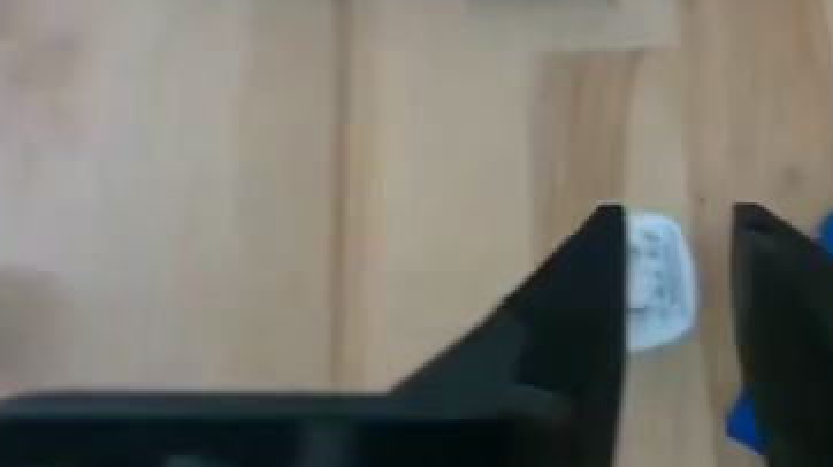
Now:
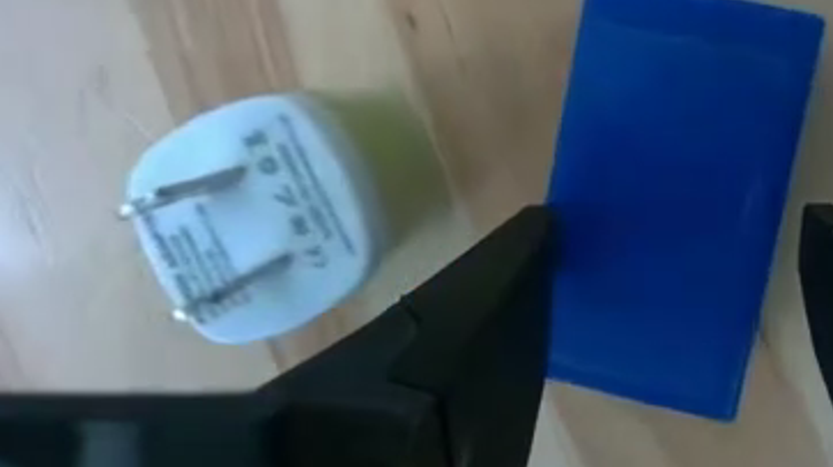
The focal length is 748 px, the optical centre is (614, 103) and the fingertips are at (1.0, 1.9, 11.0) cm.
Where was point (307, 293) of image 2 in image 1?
[651, 332]
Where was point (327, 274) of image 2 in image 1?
[665, 324]
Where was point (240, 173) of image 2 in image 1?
[635, 252]
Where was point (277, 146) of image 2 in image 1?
[662, 243]
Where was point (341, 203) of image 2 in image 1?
[687, 284]
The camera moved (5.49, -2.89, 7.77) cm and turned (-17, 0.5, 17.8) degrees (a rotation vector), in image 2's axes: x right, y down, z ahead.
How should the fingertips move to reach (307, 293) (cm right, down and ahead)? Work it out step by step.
Match in image 1: (651, 332)
Lens distortion: small
Corrected for the turn = (651, 332) rotated by (17, -0.5, -17.8) degrees = (675, 87)
Shift in x = 675 − 307 = 368 px
Pixels from centre = 675 − 614 = 61 px
Depth = (focal length × move right − pixels from centre × move ahead) ÷ shift = (748 × 5.49 − 61 × 7.77) ÷ 368 = (4106.52 − 473.97) ÷ 368 = 3632.55 ÷ 368 = 9.9 cm
Right of the camera = (x − centre x) × depth ÷ focal length = (307 − 614) × 9.9 ÷ 748 = -4.1 cm
Down from the camera = (y − centre y) × depth ÷ focal length = (293 − 103) × 9.9 ÷ 748 = 2.5 cm
From the fingertips = (right, down, depth) − fingertips = (-4.1, 2.5, 9.9) − (1.0, 1.9, 11.0) = (-5.1, 0.6, -1.1) cm
Would the fingertips close on that exact spot? no
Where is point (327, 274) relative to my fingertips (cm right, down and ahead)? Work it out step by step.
Match in image 1: (665, 324)
Lens distortion: small
Corrected for the turn = (665, 324) rotated by (17, -0.5, -17.8) degrees = (686, 75)
Shift in x = 686 − 327 = 359 px
Pixels from centre = 686 − 614 = 72 px
Depth = (focal length × move right − pixels from centre × move ahead) ÷ shift = (748 × 5.49 − 72 × 7.77) ÷ 359 = (4106.52 − 559.44) ÷ 359 = 3547.08 ÷ 359 = 9.9 cm
Right of the camera = (x − centre x) × depth ÷ focal length = (327 − 614) × 9.9 ÷ 748 = -3.8 cm
Down from the camera = (y − centre y) × depth ÷ focal length = (274 − 103) × 9.9 ÷ 748 = 2.3 cm
From the fingertips = (right, down, depth) − fingertips = (-3.8, 2.3, 9.9) − (1.0, 1.9, 11.0) = (-4.8, 0.4, -1.1) cm
Would the fingertips close on that exact spot? maybe
